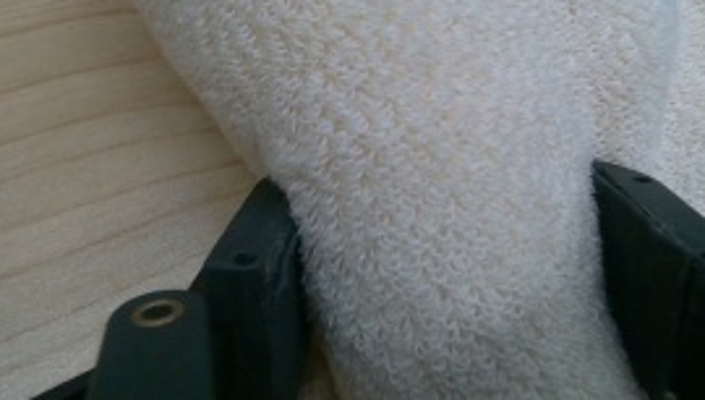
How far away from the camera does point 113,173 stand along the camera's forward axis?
4.35 inches

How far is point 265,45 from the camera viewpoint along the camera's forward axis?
0.280ft

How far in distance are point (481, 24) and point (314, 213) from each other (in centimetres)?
4.2

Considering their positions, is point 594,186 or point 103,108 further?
point 103,108

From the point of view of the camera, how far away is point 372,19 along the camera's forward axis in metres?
0.09

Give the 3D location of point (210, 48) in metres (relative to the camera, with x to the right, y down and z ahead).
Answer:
(-0.022, -0.023, 0.087)

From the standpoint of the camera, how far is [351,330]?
7.9 cm

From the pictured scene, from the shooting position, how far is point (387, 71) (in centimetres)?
8.4

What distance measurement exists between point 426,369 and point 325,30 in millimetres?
51

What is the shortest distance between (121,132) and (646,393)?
0.337 feet

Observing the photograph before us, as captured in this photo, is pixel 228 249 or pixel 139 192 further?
pixel 139 192

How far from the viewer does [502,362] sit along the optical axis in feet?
0.25

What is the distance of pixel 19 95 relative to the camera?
0.11 meters

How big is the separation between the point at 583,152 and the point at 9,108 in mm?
107

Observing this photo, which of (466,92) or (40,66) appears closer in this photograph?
(466,92)

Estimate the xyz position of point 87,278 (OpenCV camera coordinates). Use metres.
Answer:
(-0.045, 0.013, 0.102)

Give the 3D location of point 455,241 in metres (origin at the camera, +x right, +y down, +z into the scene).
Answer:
(0.015, 0.006, 0.079)

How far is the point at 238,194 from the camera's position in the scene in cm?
11.3

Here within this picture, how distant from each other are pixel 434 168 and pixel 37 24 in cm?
9.3

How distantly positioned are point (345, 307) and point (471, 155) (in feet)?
0.09

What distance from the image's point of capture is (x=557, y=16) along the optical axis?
98mm
